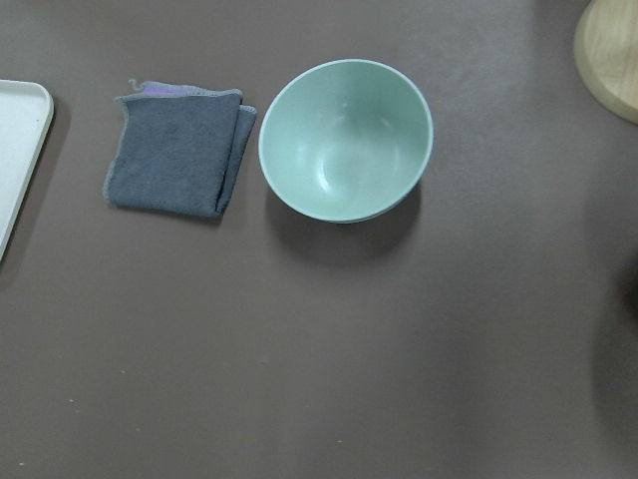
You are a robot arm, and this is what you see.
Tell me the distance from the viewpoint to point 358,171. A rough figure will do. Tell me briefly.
About 39cm.
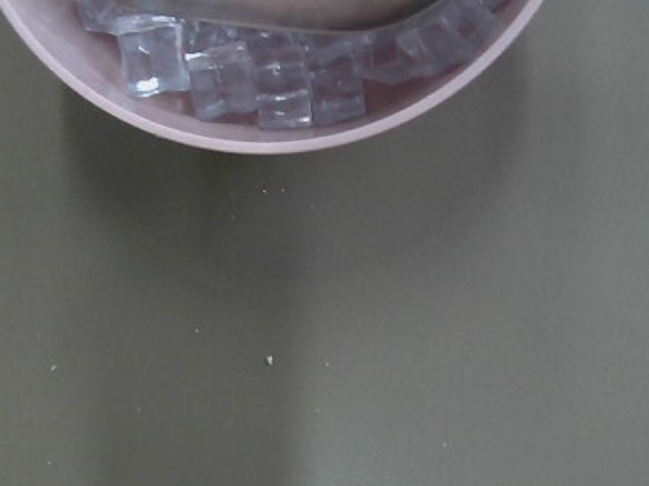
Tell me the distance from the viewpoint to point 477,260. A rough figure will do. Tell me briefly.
About 30cm.
